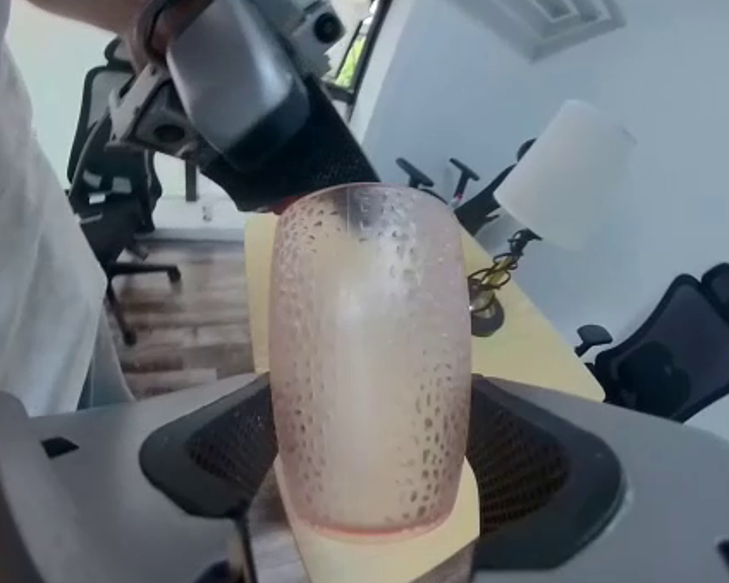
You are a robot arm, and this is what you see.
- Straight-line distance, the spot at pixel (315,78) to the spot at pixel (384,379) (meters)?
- Approximately 0.147 m.
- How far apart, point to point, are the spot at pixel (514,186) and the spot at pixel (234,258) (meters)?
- Approximately 1.365 m.
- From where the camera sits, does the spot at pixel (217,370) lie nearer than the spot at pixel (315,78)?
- No.
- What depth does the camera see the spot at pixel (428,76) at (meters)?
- Approximately 1.112 m.
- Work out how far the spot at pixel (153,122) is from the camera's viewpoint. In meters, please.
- Approximately 0.094 m.
